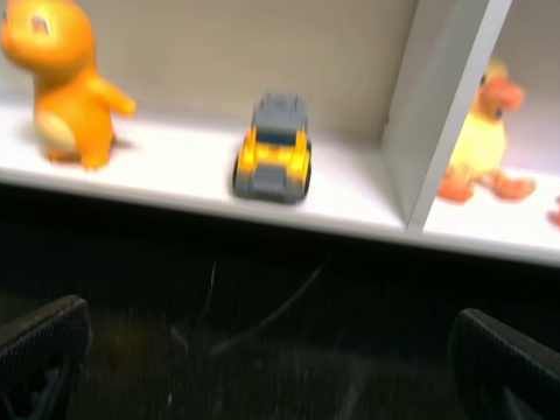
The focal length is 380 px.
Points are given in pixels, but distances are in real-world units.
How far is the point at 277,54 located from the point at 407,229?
0.247 meters

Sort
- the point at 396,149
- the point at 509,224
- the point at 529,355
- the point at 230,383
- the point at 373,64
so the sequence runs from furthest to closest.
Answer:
the point at 373,64 → the point at 396,149 → the point at 509,224 → the point at 230,383 → the point at 529,355

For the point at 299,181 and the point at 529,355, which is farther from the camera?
the point at 299,181

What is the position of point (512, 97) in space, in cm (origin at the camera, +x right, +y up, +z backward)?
(19.6, 9.5, -33.3)

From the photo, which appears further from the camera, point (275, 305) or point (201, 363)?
point (275, 305)

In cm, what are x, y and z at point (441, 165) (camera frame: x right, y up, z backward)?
(11.8, 3.3, -28.6)

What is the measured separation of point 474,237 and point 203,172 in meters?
0.233

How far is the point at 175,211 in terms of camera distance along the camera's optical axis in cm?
45.5

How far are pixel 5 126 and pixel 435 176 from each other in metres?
0.431

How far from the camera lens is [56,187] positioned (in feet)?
1.033

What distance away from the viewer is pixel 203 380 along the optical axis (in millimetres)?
275

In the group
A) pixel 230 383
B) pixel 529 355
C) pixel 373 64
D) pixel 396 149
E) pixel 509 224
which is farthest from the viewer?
pixel 373 64

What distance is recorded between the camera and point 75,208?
43.8cm

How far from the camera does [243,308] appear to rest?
33.9 cm

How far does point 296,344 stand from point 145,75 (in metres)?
0.354

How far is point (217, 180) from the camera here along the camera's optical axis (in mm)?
337

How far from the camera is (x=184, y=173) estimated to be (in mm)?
341

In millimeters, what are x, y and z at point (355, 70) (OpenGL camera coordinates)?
(83, 156, -429)

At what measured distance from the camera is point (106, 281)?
13.61 inches

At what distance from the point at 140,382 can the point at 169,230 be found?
0.187m

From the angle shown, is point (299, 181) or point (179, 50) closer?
point (299, 181)

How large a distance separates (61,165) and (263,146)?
18.8cm

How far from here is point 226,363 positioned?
29.0 centimetres
